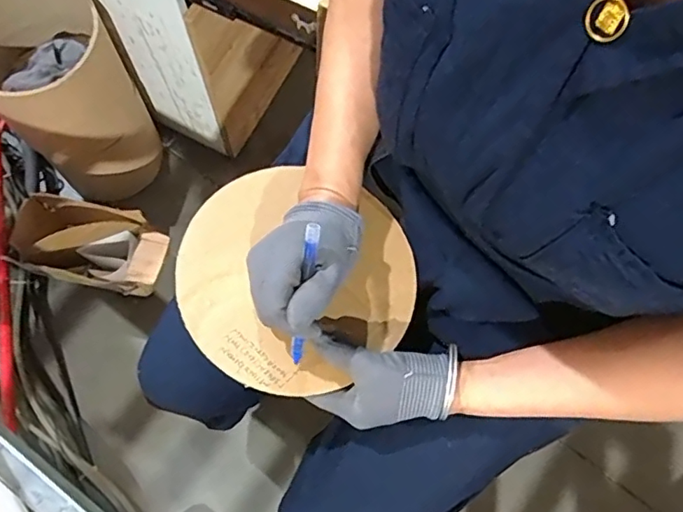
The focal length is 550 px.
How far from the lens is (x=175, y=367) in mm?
489

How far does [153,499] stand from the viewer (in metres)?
0.906

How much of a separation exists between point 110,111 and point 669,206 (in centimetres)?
86.8

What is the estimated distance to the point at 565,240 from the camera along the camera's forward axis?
29.6 cm

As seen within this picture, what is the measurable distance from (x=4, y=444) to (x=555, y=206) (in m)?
0.685

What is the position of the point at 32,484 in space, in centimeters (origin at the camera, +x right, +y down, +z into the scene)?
(-38.0, 28.1, 63.8)

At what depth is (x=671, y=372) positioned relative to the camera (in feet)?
1.227

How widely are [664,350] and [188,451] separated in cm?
79.8

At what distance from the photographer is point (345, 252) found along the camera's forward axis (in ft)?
1.303

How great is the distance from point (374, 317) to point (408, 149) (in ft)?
0.515

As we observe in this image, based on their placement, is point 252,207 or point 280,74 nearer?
point 252,207

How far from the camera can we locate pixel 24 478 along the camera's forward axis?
64.0 centimetres

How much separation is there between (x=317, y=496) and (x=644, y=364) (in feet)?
0.909

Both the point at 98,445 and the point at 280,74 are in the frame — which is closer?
the point at 98,445

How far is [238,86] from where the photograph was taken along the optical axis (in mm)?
989

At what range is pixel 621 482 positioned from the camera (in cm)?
97.8

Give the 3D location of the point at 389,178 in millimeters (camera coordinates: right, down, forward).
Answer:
(39, -64, 475)

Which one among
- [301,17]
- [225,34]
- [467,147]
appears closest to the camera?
[467,147]

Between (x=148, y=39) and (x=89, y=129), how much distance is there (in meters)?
0.168

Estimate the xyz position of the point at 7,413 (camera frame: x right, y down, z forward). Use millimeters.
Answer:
(-553, 260, 862)

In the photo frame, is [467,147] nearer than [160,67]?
Yes

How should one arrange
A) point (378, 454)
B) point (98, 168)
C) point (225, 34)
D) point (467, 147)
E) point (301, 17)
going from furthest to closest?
point (98, 168) > point (225, 34) > point (301, 17) > point (378, 454) > point (467, 147)

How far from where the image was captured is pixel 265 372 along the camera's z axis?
1.385ft
